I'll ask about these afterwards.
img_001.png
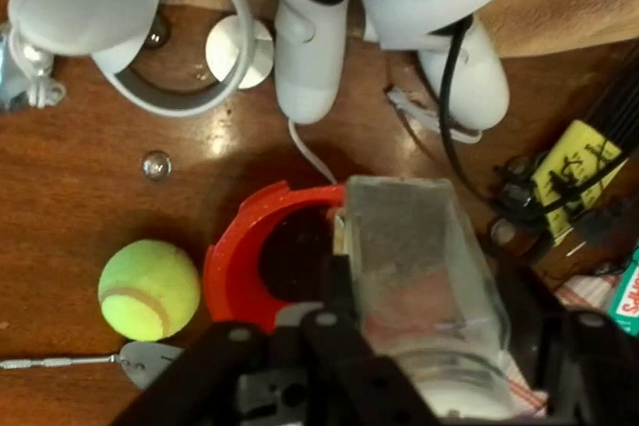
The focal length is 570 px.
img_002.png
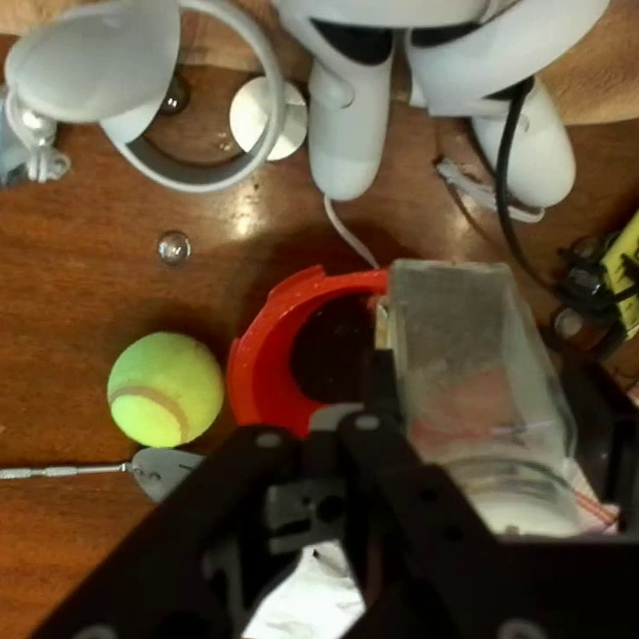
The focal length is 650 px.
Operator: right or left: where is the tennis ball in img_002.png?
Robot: left
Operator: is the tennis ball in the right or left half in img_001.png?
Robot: left
